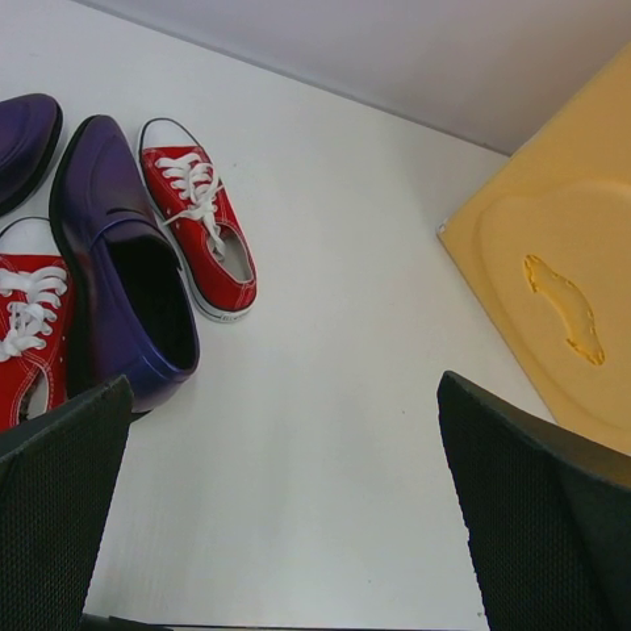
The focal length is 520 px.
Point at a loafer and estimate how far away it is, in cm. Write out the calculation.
Pixel: (121, 263)
Opposite edges: (70, 270), (177, 258)
Span in pixels = sqrt((177 - 70)^2 + (270 - 258)^2) = 108 px
Actual span: about 9.6 cm
Depth = focal length * actual span / span in pixels = 520 * 9.6 / 108 = 46.2 cm
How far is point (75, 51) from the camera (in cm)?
63.8
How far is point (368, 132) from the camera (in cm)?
77.4
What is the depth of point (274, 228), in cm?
62.1
